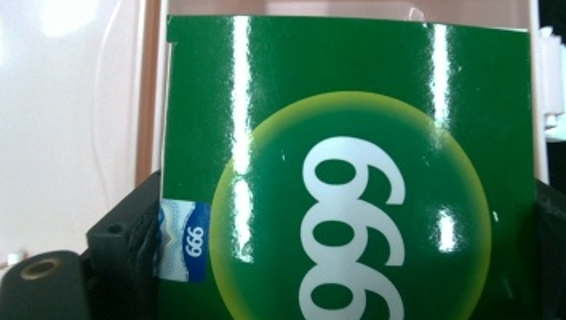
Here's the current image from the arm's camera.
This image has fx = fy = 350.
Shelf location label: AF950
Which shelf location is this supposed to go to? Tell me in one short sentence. It should go to shelf location AF950.
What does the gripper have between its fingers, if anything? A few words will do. a green box
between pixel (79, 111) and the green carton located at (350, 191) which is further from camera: Pixel (79, 111).
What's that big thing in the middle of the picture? It's a shiny green box with large white digits printed on it.
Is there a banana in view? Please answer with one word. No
